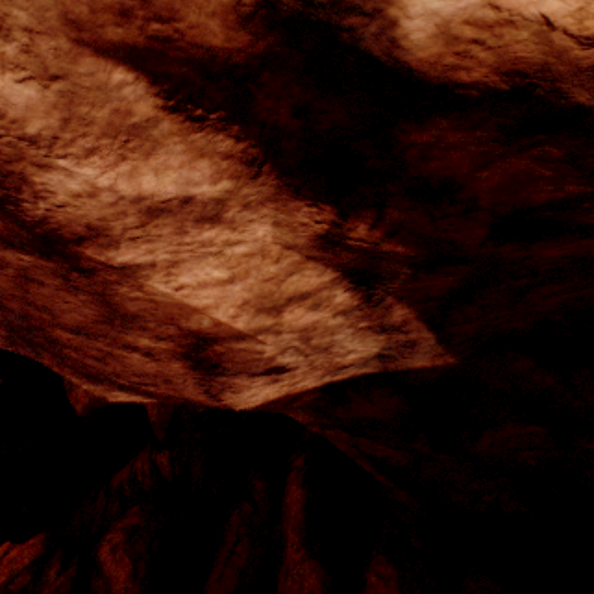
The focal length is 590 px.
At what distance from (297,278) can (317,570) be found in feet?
20.1

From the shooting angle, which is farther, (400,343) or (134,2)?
(400,343)

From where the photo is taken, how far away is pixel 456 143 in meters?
2.16

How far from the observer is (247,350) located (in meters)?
3.91

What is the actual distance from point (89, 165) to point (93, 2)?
0.76 meters

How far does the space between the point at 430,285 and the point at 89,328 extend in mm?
2215

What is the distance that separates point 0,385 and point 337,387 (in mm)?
13265

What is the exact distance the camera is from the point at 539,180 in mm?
2242

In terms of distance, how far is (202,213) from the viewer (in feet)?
9.21

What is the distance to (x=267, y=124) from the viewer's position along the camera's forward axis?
2.42 meters

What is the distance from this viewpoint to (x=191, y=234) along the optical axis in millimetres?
2927

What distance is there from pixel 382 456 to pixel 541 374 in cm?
259

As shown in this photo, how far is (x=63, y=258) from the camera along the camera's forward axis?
10.2 ft

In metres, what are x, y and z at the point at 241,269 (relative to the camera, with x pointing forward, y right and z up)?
(3.22, -0.32, 0.16)

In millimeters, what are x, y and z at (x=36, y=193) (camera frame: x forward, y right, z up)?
(2544, -1197, 476)

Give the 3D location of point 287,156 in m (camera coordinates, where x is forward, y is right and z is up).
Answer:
(2.59, -0.05, 0.63)

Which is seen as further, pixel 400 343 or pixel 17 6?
pixel 400 343

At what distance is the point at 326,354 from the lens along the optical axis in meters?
4.28

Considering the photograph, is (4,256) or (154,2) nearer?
(154,2)

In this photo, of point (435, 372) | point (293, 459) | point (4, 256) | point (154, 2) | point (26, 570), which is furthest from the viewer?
point (293, 459)

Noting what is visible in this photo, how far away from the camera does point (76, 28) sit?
6.25ft

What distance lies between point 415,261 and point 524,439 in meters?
2.98

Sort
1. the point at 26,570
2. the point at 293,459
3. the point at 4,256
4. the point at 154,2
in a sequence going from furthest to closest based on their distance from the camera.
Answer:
the point at 293,459
the point at 26,570
the point at 4,256
the point at 154,2
